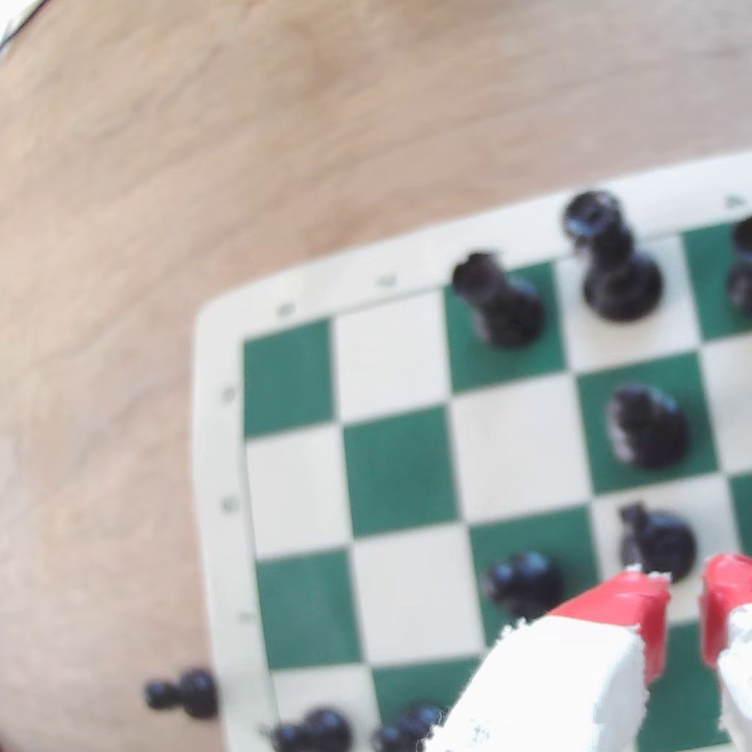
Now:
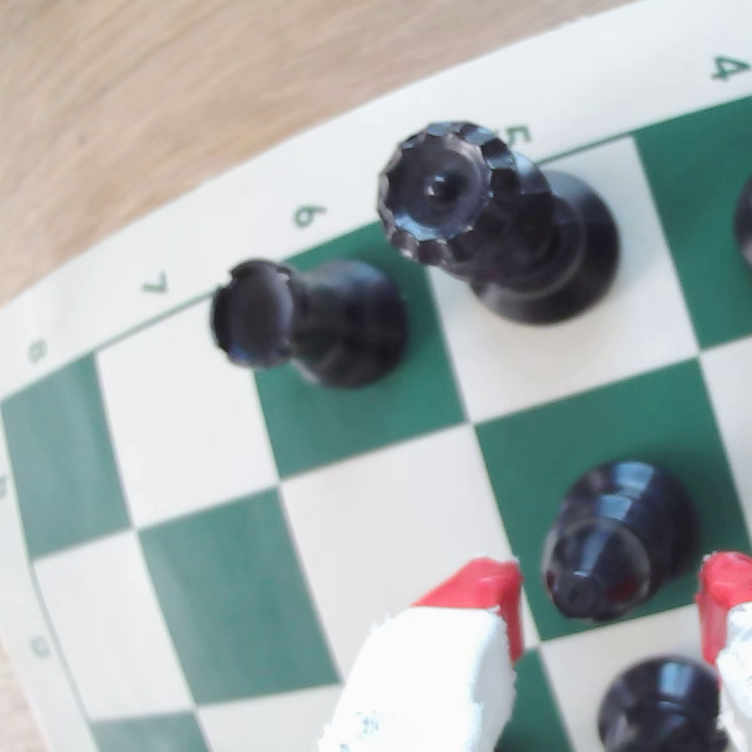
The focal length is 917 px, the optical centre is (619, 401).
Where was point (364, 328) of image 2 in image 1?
[522, 313]
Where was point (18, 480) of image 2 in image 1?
[246, 392]
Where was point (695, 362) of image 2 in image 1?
[697, 351]
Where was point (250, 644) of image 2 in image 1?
[406, 496]
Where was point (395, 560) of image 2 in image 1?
[514, 446]
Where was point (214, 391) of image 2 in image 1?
[418, 344]
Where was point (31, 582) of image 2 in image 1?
[239, 457]
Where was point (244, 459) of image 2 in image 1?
[430, 384]
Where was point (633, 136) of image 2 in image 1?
[679, 235]
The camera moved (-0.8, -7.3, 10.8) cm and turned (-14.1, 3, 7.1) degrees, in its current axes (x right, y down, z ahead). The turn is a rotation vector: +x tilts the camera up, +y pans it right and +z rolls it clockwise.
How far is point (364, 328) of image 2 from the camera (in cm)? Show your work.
Match in image 1: (522, 313)
Lens distortion: too large to triangulate
Depth ≈ 13.4 cm
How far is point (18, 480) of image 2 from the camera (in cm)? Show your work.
Match in image 1: (246, 392)
Lens distortion: too large to triangulate
Depth ≈ 15.8 cm
